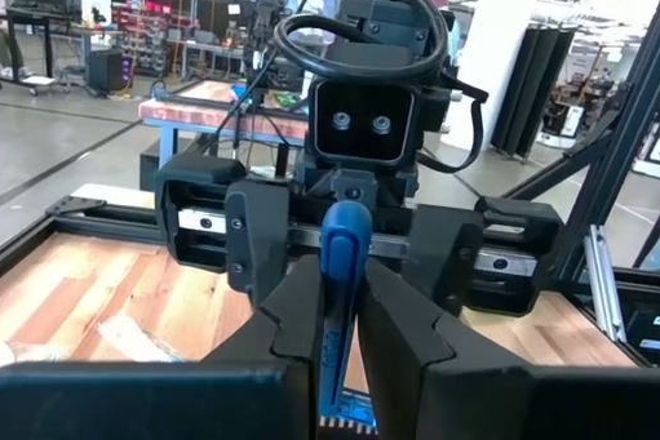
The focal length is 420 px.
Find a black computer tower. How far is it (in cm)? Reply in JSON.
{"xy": [106, 67], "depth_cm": 385.6}
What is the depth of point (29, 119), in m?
3.507
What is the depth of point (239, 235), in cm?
18.8
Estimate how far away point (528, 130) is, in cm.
415.5
